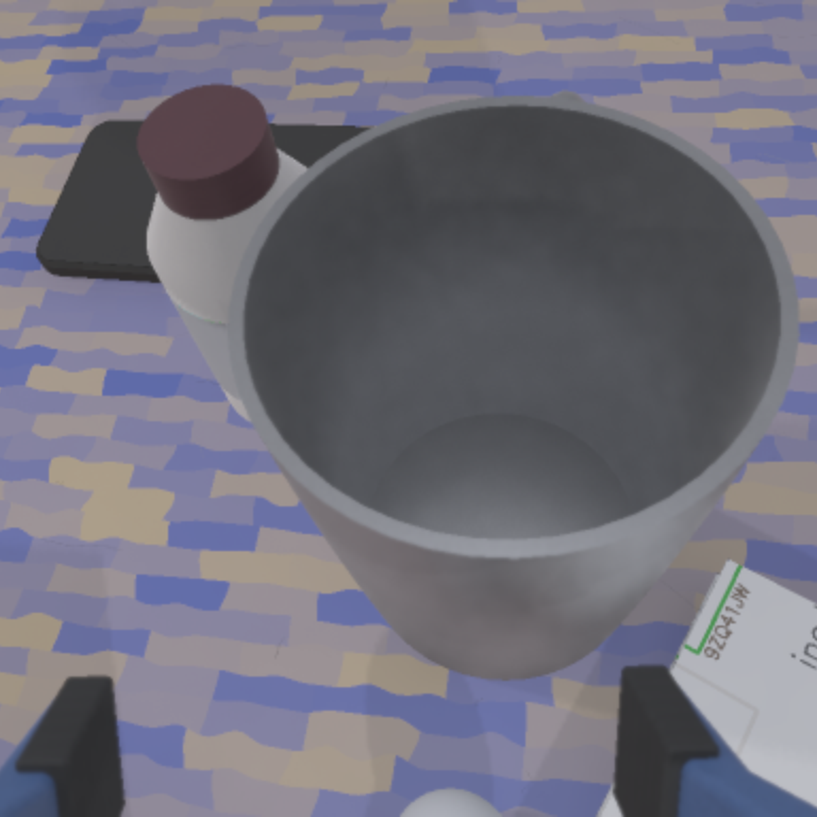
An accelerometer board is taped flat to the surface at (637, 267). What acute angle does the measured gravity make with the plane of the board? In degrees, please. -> 2 deg
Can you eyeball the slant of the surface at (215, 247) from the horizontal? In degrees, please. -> 60 deg
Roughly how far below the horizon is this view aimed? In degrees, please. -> 61 deg
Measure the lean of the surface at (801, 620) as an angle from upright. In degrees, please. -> 90 deg
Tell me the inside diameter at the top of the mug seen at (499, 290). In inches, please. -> 3.4 in
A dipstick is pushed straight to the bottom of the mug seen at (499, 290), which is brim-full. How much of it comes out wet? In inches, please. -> 4.4 in
